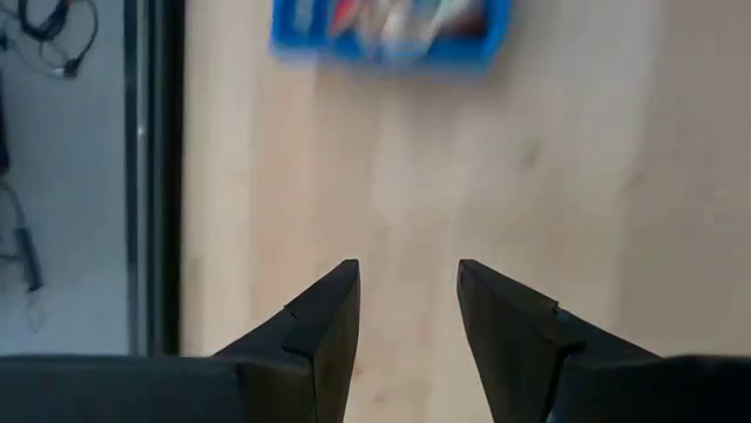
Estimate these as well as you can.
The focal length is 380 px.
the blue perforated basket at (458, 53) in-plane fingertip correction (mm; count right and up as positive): (27, 66)
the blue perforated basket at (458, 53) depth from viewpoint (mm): 179
